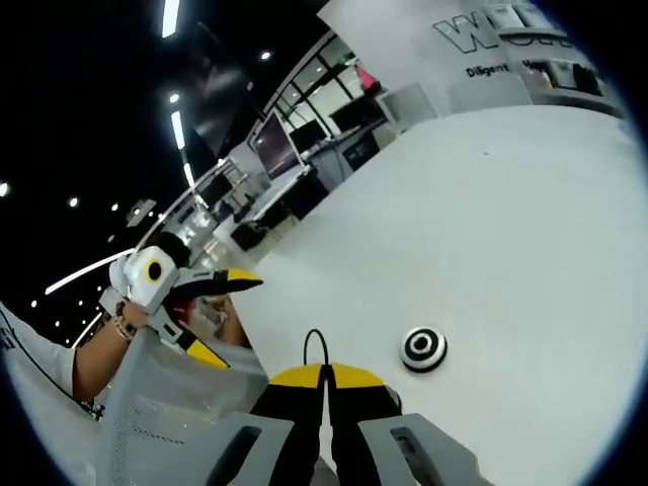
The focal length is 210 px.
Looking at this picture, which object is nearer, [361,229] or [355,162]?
[361,229]

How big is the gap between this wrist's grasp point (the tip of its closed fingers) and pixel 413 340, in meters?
0.084

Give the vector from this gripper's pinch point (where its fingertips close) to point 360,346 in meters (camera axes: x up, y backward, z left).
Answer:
(-0.035, -0.093, -0.034)

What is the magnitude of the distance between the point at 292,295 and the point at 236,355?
0.148 meters

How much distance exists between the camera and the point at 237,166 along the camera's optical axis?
4.572 m

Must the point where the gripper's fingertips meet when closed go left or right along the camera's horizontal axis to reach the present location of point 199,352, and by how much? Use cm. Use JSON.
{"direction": "left", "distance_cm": 13.7}

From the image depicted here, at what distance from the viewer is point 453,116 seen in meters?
0.699

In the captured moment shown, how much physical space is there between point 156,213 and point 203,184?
146.1cm

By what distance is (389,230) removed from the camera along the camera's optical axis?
0.352 meters

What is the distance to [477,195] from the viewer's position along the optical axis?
0.273 metres

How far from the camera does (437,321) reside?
18.6cm

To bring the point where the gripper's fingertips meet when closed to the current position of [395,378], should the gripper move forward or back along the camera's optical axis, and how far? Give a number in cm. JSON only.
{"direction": "forward", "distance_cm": 4.3}

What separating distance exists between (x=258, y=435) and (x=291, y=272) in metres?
0.402

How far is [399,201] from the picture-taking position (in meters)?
0.402

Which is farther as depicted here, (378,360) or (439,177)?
(439,177)

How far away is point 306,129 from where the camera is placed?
2470mm

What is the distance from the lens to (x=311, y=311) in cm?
31.2

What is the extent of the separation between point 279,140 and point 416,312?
701mm

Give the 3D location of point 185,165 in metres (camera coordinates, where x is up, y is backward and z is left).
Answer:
(2.085, -3.701, 3.151)

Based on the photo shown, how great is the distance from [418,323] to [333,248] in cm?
24.5

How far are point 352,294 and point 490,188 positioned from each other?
0.949ft

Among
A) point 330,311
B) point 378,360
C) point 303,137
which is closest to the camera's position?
point 378,360

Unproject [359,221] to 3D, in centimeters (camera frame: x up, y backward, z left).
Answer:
(7.7, -43.5, -6.9)

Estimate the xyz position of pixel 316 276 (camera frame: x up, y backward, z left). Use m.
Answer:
(-0.032, -0.375, 0.018)

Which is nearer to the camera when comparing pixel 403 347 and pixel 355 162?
pixel 403 347

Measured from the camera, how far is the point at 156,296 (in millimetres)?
198

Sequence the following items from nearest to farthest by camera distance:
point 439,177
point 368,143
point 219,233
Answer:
point 439,177 → point 368,143 → point 219,233
